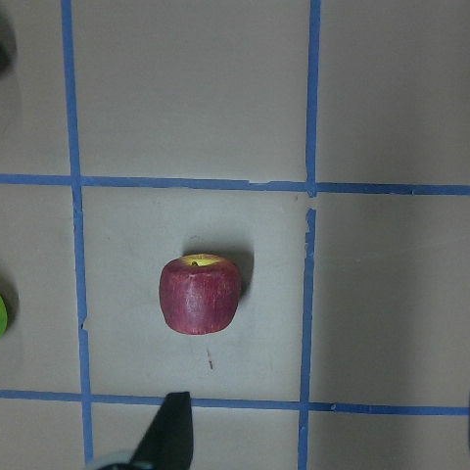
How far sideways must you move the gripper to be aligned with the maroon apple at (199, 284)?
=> Maybe 97 millimetres left.
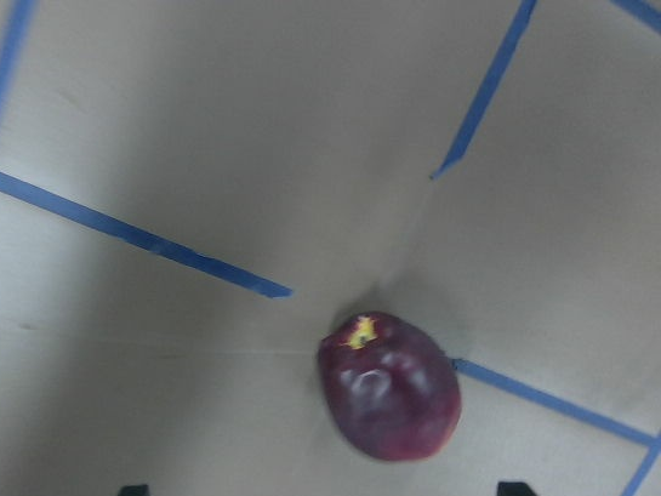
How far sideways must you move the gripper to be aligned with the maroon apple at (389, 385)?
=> Maybe 51 millimetres right.
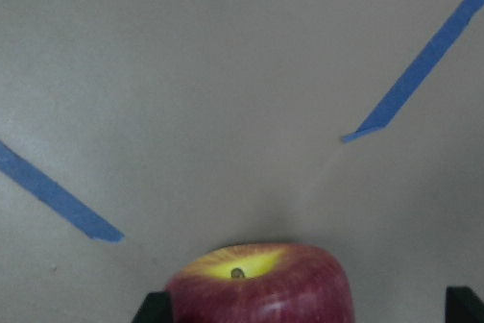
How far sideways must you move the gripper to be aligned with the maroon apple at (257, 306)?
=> Maybe 17 millimetres left.
